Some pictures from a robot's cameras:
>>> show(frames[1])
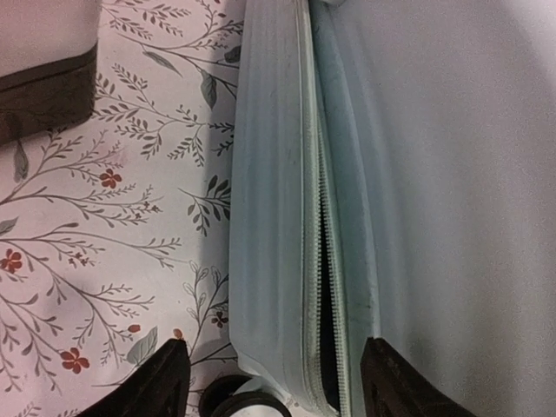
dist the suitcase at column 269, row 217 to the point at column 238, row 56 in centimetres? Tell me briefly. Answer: Straight line: 19.5 centimeters.
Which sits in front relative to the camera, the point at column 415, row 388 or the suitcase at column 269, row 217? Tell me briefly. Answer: The point at column 415, row 388, I think.
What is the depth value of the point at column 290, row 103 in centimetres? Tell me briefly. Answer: 13.6 centimeters.
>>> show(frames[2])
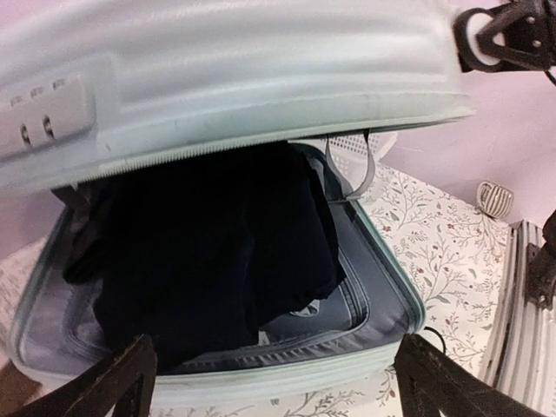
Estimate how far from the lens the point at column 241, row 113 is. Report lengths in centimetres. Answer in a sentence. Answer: I'd say 15.1 centimeters.
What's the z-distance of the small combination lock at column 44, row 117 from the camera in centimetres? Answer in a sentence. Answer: It's 12.7 centimeters away.
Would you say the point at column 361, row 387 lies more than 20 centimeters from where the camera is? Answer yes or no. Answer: Yes
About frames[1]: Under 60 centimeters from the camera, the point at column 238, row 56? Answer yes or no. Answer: Yes
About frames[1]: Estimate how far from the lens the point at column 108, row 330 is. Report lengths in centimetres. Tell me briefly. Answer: Somewhere near 16.1 centimeters.
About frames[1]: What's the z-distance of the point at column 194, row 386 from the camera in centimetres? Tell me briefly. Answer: 18.2 centimeters, roughly.
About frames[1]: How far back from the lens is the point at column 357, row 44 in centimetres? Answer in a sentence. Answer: I'd estimate 12.8 centimeters.
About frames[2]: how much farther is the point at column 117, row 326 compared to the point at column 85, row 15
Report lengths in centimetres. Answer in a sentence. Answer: That's about 8.1 centimeters.
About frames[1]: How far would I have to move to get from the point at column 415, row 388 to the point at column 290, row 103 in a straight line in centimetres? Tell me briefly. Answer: Close to 12.5 centimeters.
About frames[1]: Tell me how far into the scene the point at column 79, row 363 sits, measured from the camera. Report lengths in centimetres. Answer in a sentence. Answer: That's 14.5 centimeters.
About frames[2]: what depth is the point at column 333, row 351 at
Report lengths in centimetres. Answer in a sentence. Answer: I'd say 25.0 centimeters.
